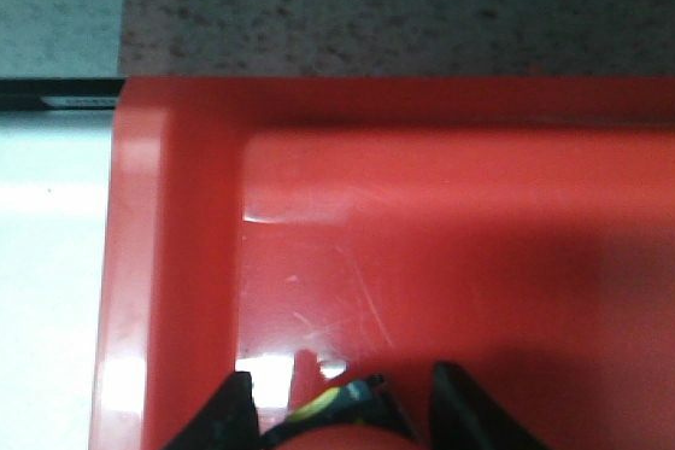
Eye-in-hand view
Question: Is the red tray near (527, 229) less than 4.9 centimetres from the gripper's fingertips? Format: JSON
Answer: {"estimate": false}

